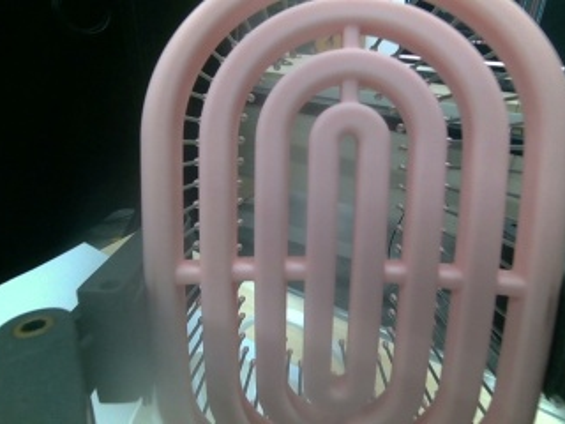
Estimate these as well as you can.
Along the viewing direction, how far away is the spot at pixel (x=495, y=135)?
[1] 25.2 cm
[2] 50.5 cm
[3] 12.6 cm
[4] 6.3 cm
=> [4] 6.3 cm
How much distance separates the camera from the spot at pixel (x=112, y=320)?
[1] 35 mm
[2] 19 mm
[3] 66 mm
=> [3] 66 mm
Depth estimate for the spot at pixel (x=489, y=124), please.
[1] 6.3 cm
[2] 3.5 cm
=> [1] 6.3 cm
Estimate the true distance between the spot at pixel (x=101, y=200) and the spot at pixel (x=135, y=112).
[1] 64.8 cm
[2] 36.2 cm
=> [2] 36.2 cm
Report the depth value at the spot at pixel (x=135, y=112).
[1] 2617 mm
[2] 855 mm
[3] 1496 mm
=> [3] 1496 mm
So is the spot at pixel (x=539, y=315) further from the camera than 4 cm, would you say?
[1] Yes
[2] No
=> [1] Yes
